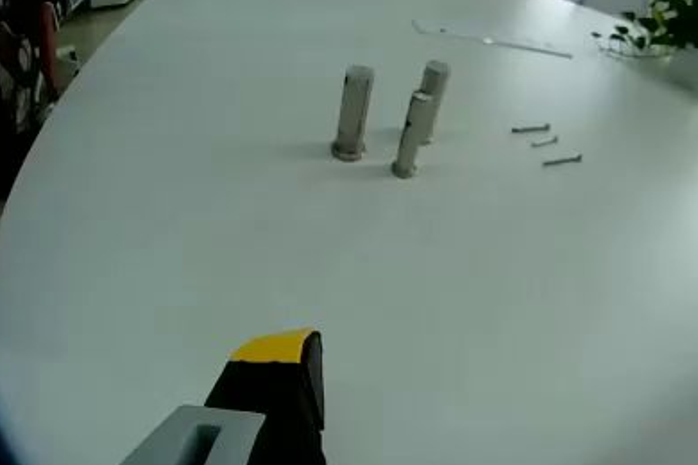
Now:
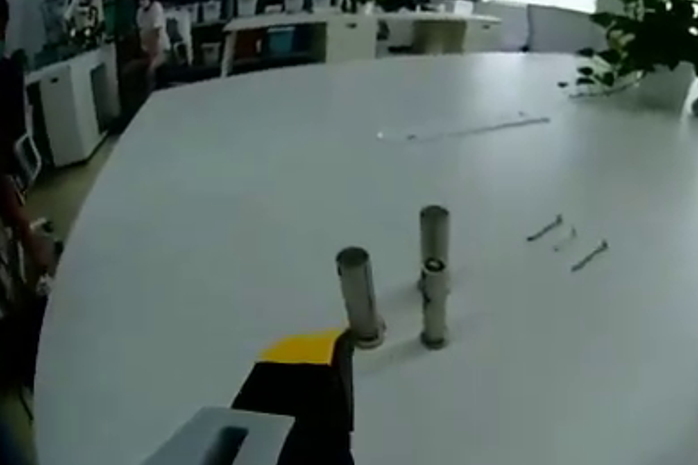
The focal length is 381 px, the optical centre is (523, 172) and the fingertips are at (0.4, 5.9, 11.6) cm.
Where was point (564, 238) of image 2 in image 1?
[545, 141]
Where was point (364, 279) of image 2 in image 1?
[358, 99]
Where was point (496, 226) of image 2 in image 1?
[490, 113]
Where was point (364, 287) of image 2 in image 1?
[359, 109]
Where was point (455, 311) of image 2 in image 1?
[428, 159]
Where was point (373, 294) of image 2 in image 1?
[364, 120]
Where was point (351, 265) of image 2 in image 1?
[355, 83]
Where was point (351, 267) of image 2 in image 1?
[354, 84]
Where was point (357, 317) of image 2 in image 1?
[344, 132]
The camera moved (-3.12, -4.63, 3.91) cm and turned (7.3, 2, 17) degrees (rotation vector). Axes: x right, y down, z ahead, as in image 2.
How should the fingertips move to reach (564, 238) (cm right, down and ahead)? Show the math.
Same point in image 1: (545, 141)
Lens distortion: small
With the camera's turn undone = (545, 141) rotated by (-7.3, -2, -17) degrees = (529, 186)
Disparity in y = 186 − 238 = -52 px
Pixels from centre = 186 − 172 = 14 px
Depth = (focal length × move down − pixels from centre × move ahead) / disparity = (381 × (-4.63) − 14 × 3.91) / (-52) = (-1764.03 − 54.74) / (-52) = -1818.77 / (-52) = 35.0 cm
Right of the camera ≈ 3.9 cm
Down from the camera ≈ 6.2 cm
Offset = (right, down, depth) − fingertips = (3.9, 6.2, 35.0) − (0.4, 5.9, 11.6) = (3.5, 0.3, 23.4) cm
Would the fingertips close on that exact spot? no
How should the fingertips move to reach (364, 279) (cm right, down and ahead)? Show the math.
Same point in image 1: (358, 99)
Lens distortion: too large to triangulate
Estimated depth ≈ 18.5 cm
Right of the camera ≈ -8.5 cm
Down from the camera ≈ 5.8 cm
Offset = (right, down, depth) − fingertips = (-8.5, 5.8, 18.5) − (0.4, 5.9, 11.6) = (-8.9, -0.1, 6.9) cm
Would the fingertips close on that exact spot? no
